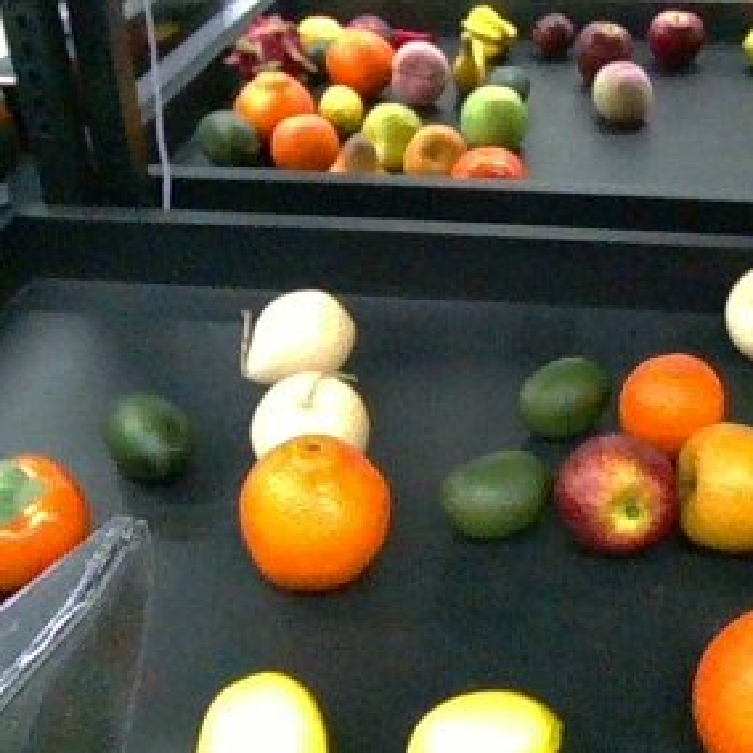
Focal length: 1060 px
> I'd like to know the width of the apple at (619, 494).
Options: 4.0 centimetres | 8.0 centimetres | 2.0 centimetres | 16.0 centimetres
8.0 centimetres
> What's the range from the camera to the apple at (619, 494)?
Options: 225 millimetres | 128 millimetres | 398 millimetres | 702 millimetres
702 millimetres
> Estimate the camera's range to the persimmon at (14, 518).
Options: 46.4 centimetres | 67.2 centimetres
67.2 centimetres
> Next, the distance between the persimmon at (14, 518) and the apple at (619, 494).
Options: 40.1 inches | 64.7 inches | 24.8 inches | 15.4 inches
15.4 inches
